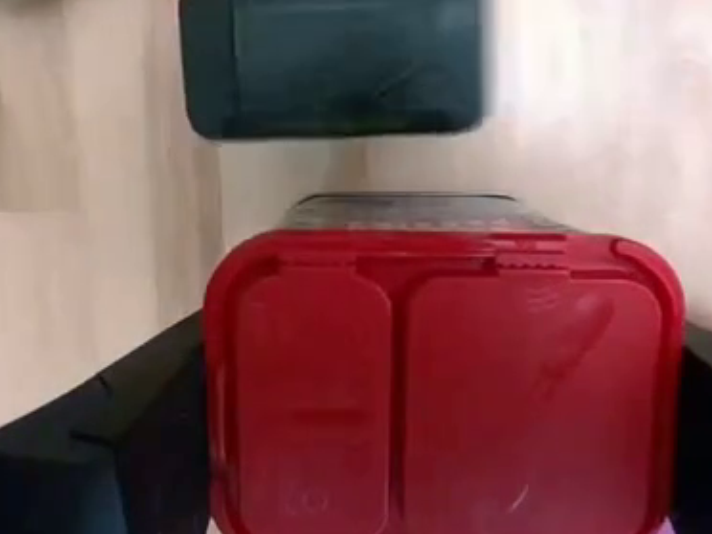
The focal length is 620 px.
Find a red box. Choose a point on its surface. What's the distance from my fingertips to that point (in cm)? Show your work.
Where the fingertips would meet: at (439, 325), depth ≈ 10.9 cm
Red box: at (445, 333), depth ≈ 7.9 cm
Ahead = object depth − fingertip depth = 7.9 − 10.9 = -3.0 cm
Right of the fingertips ≈ -0.2 cm
Down from the fingertips ≈ -0.4 cm
Distance = √(ahead² + right² + down²) = √((-3.0)² + (-0.2)² + (-0.4)²) = 3.0 cm
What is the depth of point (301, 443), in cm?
8.0
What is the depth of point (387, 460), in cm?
8.0
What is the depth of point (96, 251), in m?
0.207
